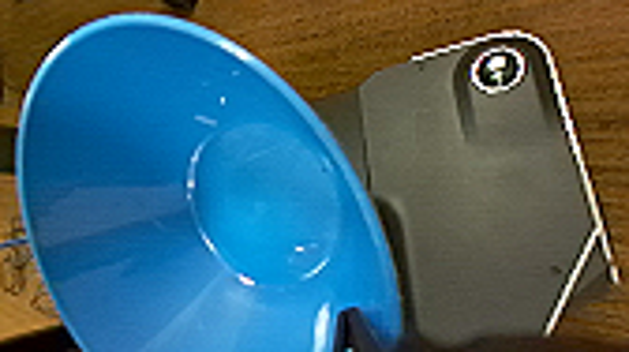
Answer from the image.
camera-to-blue bowl at (207, 189) distance:
7.4 inches
the point at (488, 286) camera distance:
14.5 inches
the point at (215, 58) depth value:
4.8 inches
